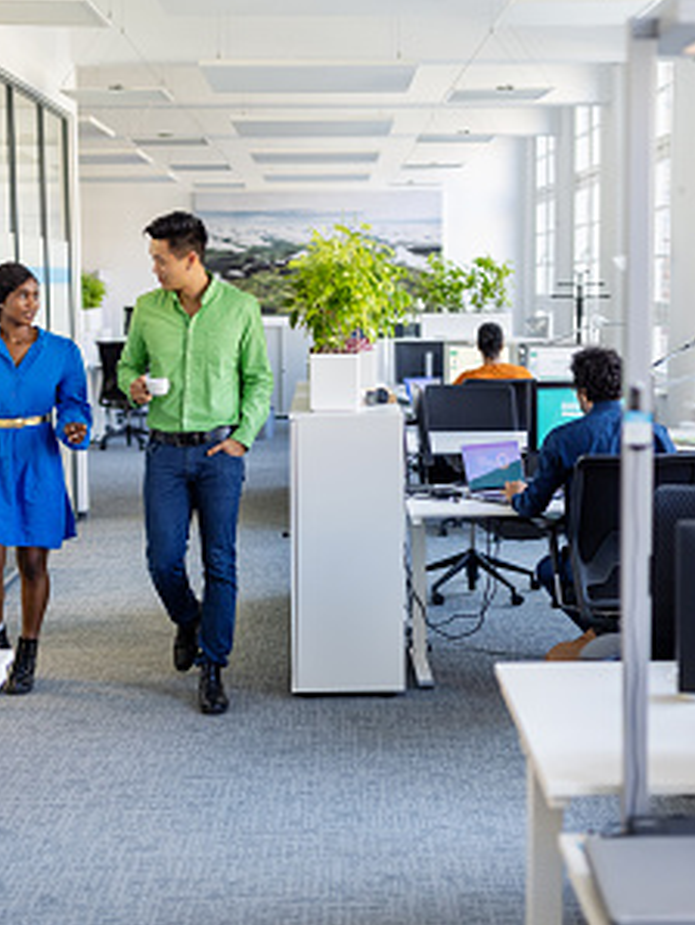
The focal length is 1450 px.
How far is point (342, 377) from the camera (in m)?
5.36
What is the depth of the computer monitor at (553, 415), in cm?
635.2
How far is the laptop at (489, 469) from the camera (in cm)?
570.7
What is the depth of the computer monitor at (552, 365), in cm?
932.8
